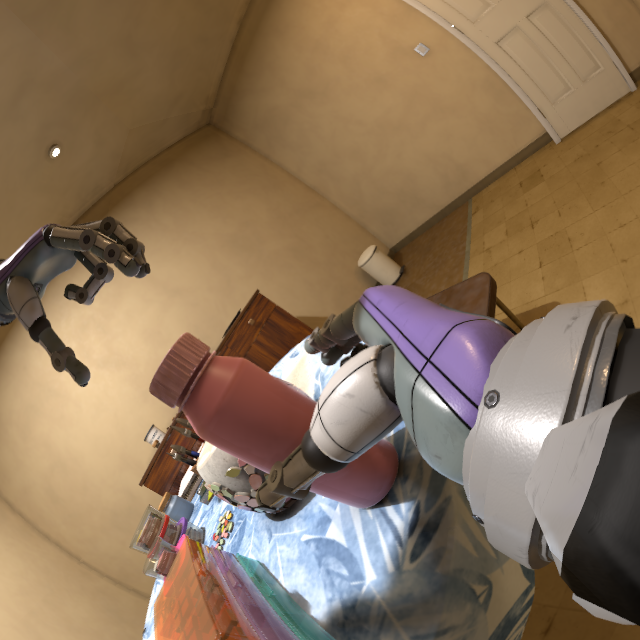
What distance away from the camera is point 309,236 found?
2.540 meters

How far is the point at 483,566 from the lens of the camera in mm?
120

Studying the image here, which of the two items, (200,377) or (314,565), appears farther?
(314,565)

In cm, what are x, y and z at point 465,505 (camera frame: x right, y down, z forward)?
(10.3, 13.1, 15.0)

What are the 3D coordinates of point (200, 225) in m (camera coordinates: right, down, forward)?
(-0.978, -0.773, 2.078)

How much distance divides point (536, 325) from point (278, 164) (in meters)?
3.119

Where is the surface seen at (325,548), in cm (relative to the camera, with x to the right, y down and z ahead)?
(0.5, 21.6, 20.5)

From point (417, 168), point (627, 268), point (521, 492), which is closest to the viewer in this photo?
point (521, 492)

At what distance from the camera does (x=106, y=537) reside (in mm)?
1074

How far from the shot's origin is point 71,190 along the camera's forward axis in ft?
4.337

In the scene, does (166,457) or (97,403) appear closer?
(166,457)

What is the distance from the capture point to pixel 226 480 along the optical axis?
28.2cm

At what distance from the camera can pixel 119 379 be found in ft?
4.903

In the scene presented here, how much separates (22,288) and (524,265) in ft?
5.397

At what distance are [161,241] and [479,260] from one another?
2.261 m

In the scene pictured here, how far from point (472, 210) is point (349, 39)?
1.692 meters

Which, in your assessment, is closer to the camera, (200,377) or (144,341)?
(200,377)

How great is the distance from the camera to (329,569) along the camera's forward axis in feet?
0.594

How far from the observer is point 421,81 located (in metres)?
1.463

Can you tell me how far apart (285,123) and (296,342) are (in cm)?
208.3

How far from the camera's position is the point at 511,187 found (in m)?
1.569

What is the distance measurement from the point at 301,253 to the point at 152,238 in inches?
50.27

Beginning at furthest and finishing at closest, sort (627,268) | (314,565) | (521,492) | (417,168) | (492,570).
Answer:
(417,168)
(627,268)
(314,565)
(492,570)
(521,492)
